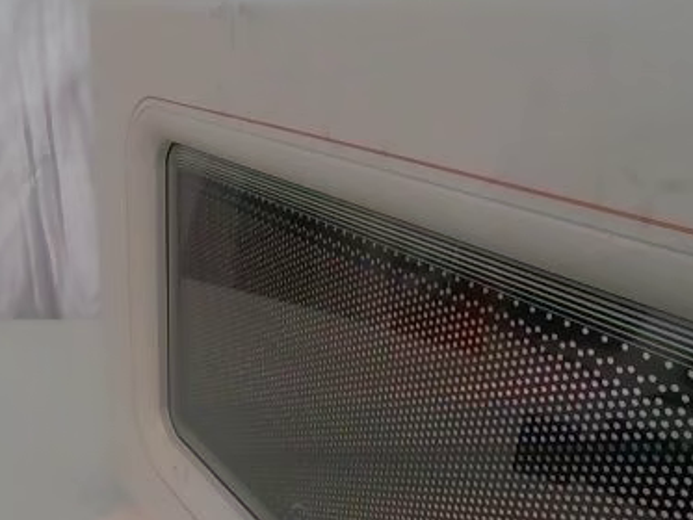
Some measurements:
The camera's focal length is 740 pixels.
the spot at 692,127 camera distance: 5.0 in
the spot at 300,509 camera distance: 9.6 in
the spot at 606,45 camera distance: 5.3 in
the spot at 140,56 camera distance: 10.7 in
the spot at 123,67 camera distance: 11.2 in
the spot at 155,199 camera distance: 11.2 in
